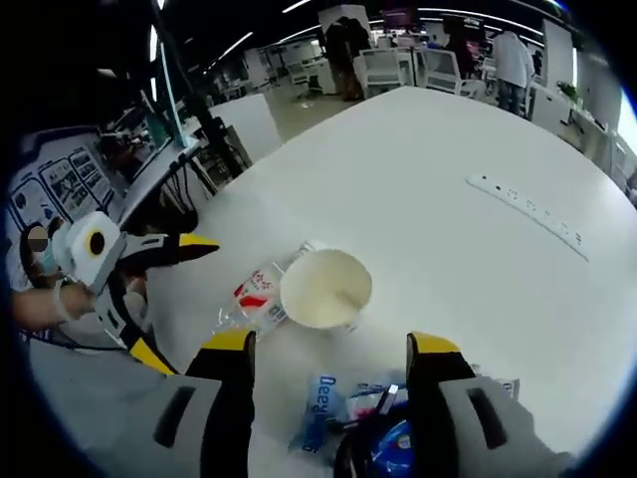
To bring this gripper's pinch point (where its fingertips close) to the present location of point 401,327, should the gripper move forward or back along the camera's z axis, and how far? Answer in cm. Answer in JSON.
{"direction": "forward", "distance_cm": 6.9}

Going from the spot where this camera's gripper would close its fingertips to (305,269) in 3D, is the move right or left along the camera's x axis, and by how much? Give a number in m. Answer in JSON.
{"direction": "left", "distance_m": 0.032}

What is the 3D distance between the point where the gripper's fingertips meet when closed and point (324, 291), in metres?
0.09

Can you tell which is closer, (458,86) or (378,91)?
(458,86)

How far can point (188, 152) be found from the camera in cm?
31.3

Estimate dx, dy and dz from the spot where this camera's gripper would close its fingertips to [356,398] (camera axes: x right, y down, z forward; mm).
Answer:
(14, 88, 24)

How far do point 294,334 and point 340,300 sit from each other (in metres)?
0.07

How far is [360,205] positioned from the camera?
31.3 centimetres

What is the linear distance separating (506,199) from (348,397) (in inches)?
14.20

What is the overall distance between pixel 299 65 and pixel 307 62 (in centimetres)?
22.0

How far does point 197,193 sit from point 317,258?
5.545ft

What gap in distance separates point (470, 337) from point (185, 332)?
0.38 m

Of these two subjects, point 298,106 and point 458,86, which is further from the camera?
point 298,106

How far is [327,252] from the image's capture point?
0.579 feet

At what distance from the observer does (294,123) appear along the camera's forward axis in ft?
8.98

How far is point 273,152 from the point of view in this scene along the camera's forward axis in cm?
50.9

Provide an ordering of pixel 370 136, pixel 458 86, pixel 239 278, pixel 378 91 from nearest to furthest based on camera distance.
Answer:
1. pixel 239 278
2. pixel 370 136
3. pixel 458 86
4. pixel 378 91

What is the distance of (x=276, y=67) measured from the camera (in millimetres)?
3844

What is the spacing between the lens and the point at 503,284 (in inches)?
7.27

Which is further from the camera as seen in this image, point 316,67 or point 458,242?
point 316,67

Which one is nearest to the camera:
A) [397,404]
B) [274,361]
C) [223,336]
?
[223,336]

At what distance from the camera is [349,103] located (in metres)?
2.83

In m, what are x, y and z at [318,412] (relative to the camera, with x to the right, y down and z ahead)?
(-0.010, 0.153, 0.143)

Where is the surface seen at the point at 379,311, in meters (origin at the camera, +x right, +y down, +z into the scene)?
(0.055, 0.074, 0.213)

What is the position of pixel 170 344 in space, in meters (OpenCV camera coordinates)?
(-0.255, 0.165, 0.238)

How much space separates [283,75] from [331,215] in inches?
227.77

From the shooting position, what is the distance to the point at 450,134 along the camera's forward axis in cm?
39.0
